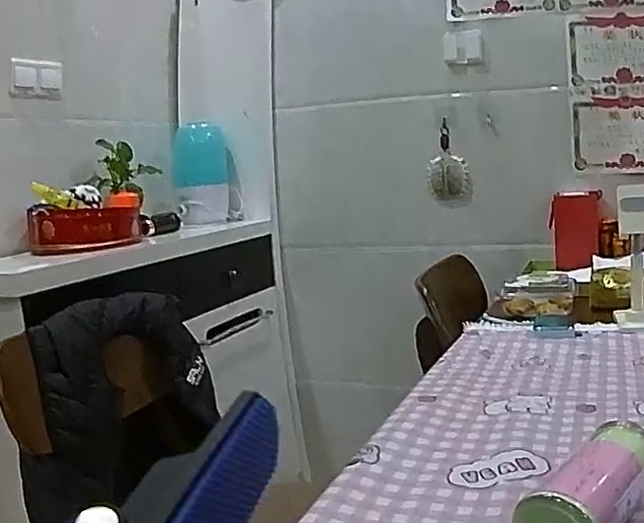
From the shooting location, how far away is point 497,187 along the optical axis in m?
1.46

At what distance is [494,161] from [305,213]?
54.9cm

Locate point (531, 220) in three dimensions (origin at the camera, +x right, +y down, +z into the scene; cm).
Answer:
(51.4, -10.1, 143.7)

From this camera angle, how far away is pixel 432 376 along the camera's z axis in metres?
0.80

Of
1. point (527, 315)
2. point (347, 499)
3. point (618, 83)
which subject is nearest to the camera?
point (347, 499)

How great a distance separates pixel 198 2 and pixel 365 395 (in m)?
1.27

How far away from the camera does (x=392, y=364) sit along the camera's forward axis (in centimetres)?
167.0

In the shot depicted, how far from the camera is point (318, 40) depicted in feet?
5.32

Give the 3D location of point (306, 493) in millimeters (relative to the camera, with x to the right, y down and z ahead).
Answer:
(-49, 449, 1135)

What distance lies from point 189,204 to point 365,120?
53.4 centimetres

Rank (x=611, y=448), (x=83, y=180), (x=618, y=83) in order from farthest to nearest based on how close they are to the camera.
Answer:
(x=83, y=180) → (x=618, y=83) → (x=611, y=448)

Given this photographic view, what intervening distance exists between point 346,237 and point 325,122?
31.7 cm

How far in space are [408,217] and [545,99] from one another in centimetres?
46.7

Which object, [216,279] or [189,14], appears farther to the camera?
[189,14]

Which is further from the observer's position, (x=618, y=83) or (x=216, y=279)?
(x=216, y=279)

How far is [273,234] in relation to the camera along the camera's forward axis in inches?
68.62

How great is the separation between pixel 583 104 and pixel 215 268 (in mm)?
991

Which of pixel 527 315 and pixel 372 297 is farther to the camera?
pixel 372 297

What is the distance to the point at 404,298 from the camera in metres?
1.62

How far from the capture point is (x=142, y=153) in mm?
1705

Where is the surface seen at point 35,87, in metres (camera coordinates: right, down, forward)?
(-0.729, -0.397, 1.338)

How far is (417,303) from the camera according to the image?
160.7cm

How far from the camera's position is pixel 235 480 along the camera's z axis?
0.345 feet
